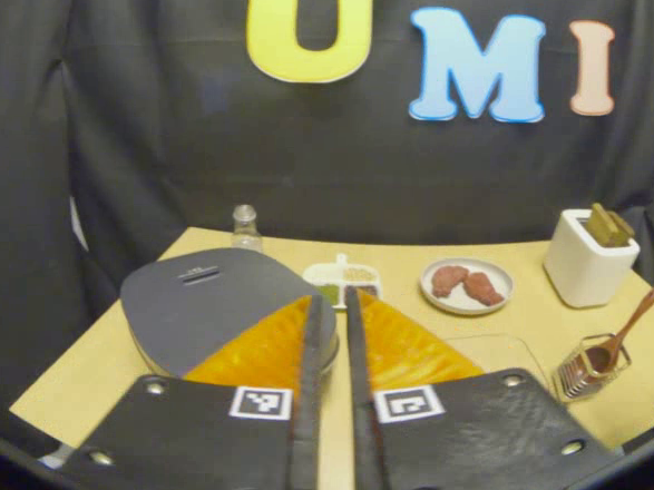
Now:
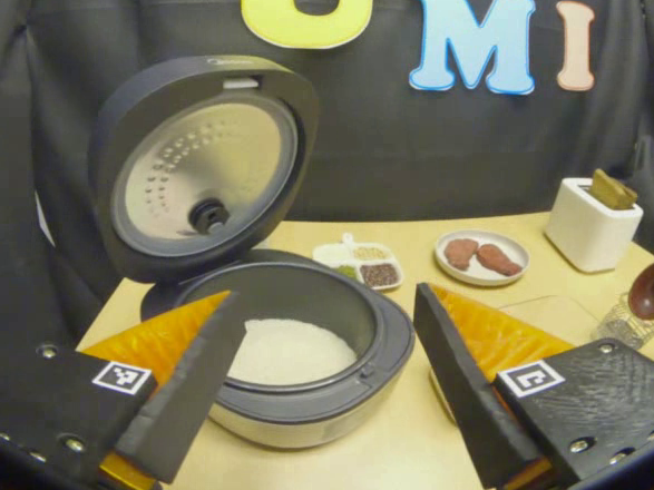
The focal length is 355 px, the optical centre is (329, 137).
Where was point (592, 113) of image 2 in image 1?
[612, 137]
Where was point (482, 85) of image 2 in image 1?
[486, 114]
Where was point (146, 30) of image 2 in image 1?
[165, 65]
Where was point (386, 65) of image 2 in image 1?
[388, 95]
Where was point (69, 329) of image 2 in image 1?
[92, 324]
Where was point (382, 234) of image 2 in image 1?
[376, 257]
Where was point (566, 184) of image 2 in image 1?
[565, 216]
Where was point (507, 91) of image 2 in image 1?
[513, 120]
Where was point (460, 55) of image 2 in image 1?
[462, 84]
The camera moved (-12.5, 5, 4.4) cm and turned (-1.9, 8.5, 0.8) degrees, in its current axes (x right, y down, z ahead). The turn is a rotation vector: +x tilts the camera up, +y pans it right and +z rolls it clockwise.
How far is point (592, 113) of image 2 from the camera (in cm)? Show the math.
In image 1: (612, 137)
Lens distortion: too large to triangulate
Estimated depth ≈ 93.1 cm
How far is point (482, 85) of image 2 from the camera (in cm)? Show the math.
In image 1: (486, 114)
Lens distortion: too large to triangulate
Estimated depth ≈ 86.9 cm
